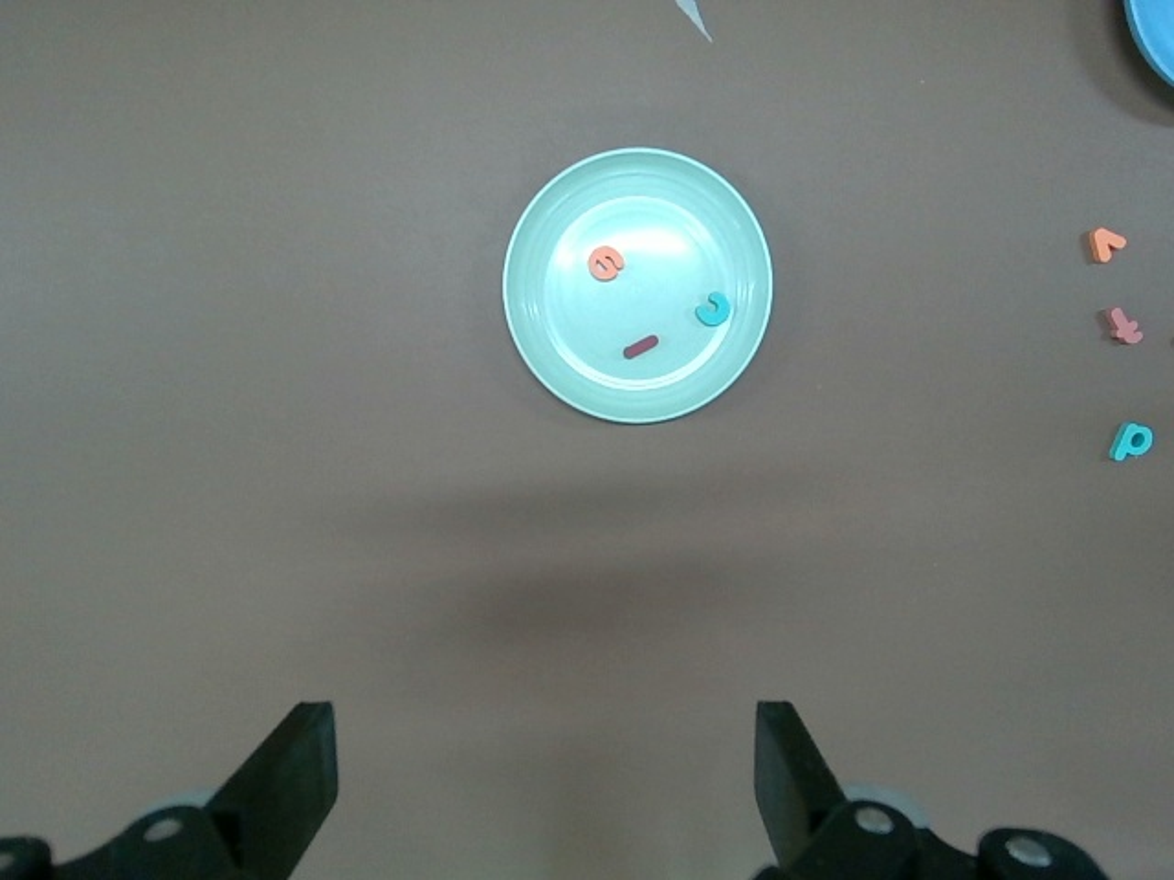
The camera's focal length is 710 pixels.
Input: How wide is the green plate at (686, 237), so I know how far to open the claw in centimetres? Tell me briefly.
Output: Around 19.7 cm, I'd say.
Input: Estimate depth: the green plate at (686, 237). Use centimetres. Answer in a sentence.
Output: The green plate at (686, 237) sits about 53.4 cm away.
